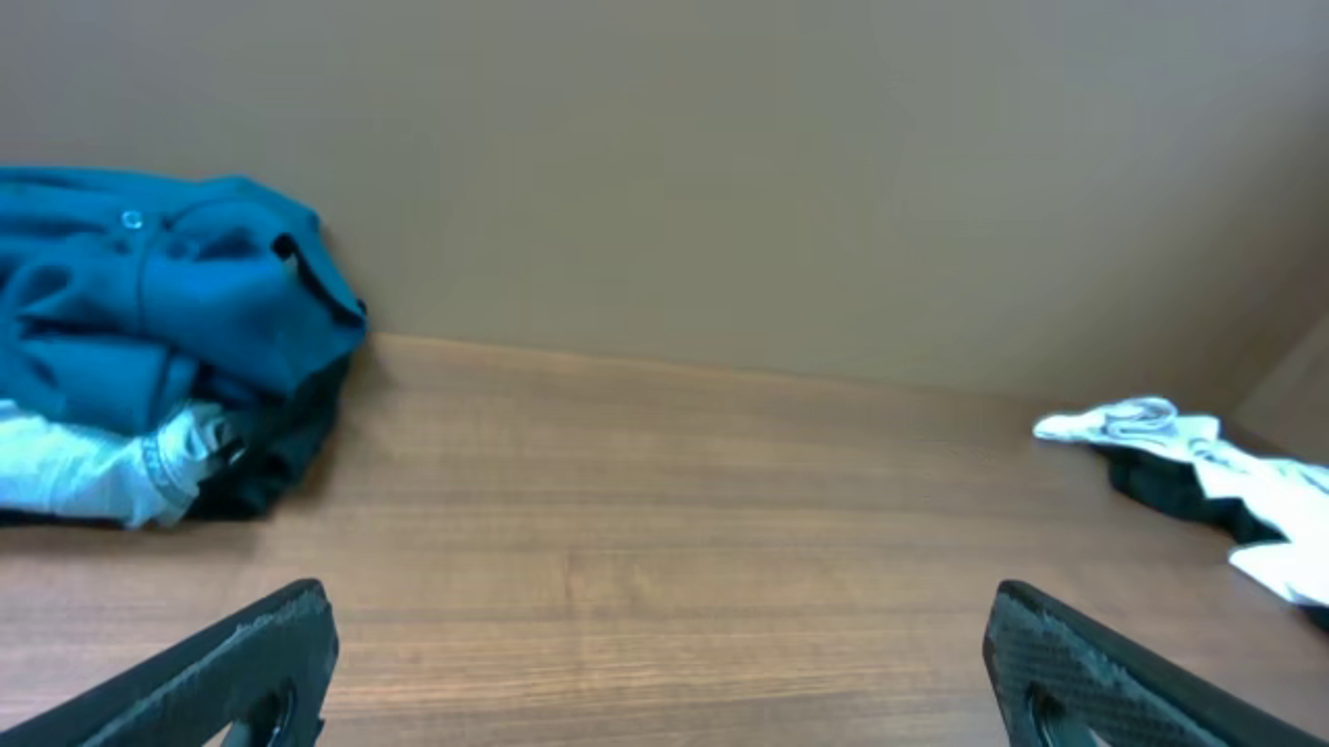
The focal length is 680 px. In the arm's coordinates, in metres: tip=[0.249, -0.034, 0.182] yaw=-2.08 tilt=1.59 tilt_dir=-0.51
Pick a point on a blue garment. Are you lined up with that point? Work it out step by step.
Blue garment: pixel (177, 299)
Spot straight below the gripper: below the picture
Gap right in the picture ≈ -0.231 m
Gap up in the picture ≈ 0.248 m
Picture right, in the arm's axes = (cos(yaw), sin(yaw)) = (cos(-2.08), sin(-2.08)) = (-0.487, -0.873)
Picture up, in the arm's axes = (-sin(yaw), cos(yaw)) = (0.873, -0.487)
Move = gap right × picture right + gap up × picture up = -0.231 × (-0.487, -0.873) + 0.248 × (0.873, -0.487) = (0.329, 0.081) m
Target = tip + move = (0.249, -0.034) + (0.329, 0.081) = (0.578, 0.047) m
Distance to move = √(0.329² + 0.081²) = 0.339 m
Lined up (within 0.02 m)? 0.339 ≥ 0.02, so no
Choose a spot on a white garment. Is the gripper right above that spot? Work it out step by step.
White garment: pixel (79, 474)
Spot straight below the gripper: below the picture
Gap right in the picture ≈ -0.236 m
Gap up in the picture ≈ 0.182 m
Picture right, in the arm's axes = (cos(yaw), sin(yaw)) = (cos(-2.08), sin(-2.08)) = (-0.487, -0.873)
Picture up, in the arm's axes = (-sin(yaw), cos(yaw)) = (0.873, -0.487)
Move = gap right × picture right + gap up × picture up = -0.236 × (-0.487, -0.873) + 0.182 × (0.873, -0.487) = (0.274, 0.117) m
Target = tip + move = (0.249, -0.034) + (0.274, 0.117) = (0.523, 0.083) m
Distance to move = √(0.274² + 0.117²) = 0.298 m
Lined up (within 0.02 m)? 0.298 ≥ 0.02, so no
